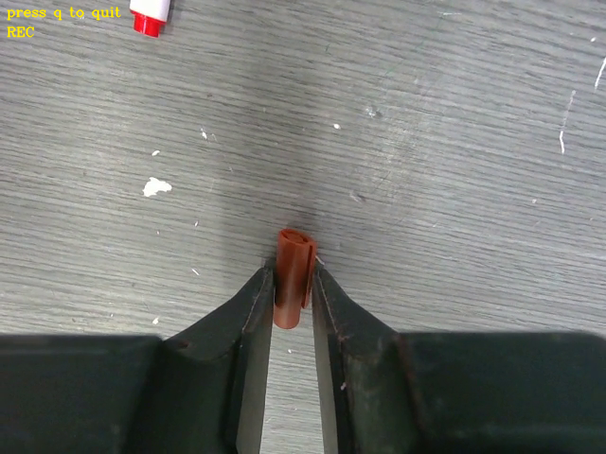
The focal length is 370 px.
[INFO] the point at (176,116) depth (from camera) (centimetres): 12
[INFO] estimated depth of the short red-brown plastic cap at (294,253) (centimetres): 14
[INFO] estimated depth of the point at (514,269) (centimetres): 15
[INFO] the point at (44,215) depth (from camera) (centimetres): 14
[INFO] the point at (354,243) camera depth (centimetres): 14
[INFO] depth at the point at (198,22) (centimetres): 11
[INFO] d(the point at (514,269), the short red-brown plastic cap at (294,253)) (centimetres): 9
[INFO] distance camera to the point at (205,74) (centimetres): 12
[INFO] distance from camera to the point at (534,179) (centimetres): 13
